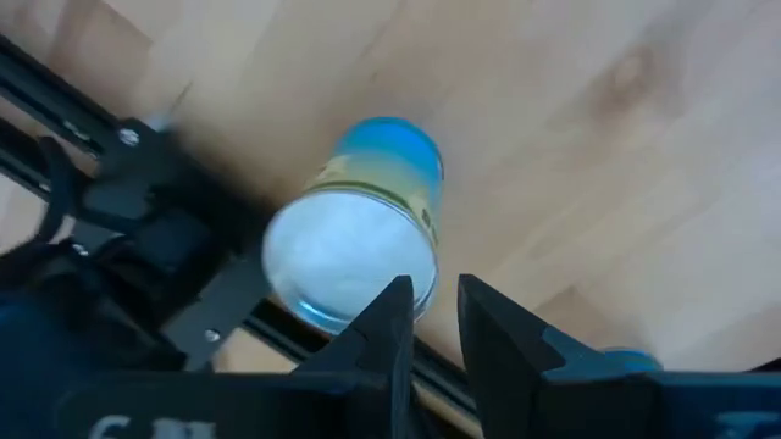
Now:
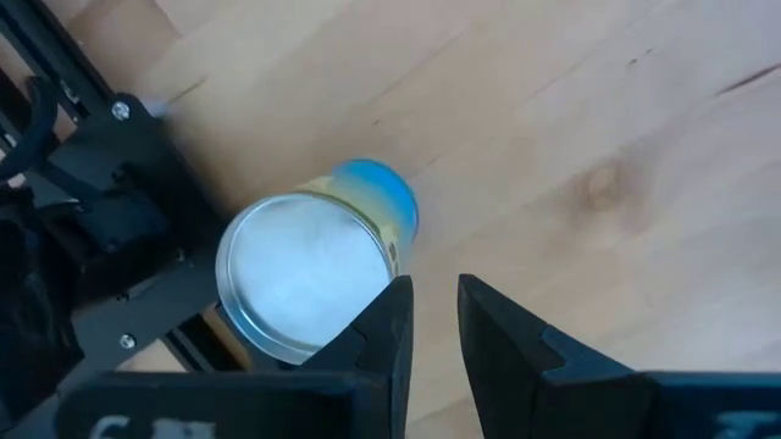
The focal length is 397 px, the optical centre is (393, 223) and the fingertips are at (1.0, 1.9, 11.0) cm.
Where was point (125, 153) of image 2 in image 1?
[147, 176]
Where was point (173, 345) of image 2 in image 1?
[254, 330]
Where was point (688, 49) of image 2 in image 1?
out of view
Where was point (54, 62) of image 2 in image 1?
[49, 104]
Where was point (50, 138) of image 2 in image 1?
[77, 178]
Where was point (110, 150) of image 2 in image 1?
[133, 178]
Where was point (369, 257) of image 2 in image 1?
[402, 230]
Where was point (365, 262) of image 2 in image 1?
[399, 235]
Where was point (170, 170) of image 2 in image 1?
[192, 179]
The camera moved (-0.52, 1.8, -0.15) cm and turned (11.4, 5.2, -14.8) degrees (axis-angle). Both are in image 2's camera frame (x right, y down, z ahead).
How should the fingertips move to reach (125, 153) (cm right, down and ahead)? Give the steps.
In image 1: (147, 176)
Lens distortion: small
Corrected for the turn = (147, 176) rotated by (-11.4, -5.2, 14.8) degrees = (111, 185)
Disparity in y = 185 - 153 = 32 px
Pixels from centre = 185 - 223 = -38 px
Depth = (focal length * move down - pixels from centre * move ahead) / disparity = (397 * 1.8 - (-38) * (-0.15)) / 32 = (714.6 - 5.7) / 32 = 708.9 / 32 = 22.2 cm
Right of the camera ≈ -15.2 cm
Down from the camera ≈ -4.0 cm
Offset = (right, down, depth) - fingertips = (-15.2, -4.0, 22.2) - (1.0, 1.9, 11.0) = (-16.2, -5.9, 11.2) cm
Is that point where the fingertips would close? no
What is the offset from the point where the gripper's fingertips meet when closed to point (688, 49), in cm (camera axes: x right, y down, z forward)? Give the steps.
In image 1: out of view, so can't triangulate
Depth by eye ≈ 18.9 cm
Right of the camera ≈ 14.3 cm
Down from the camera ≈ -8.4 cm
Offset = (right, down, depth) - fingertips = (14.3, -8.4, 18.9) - (1.0, 1.9, 11.0) = (13.3, -10.3, 7.9) cm
Is that point where the fingertips would close? no
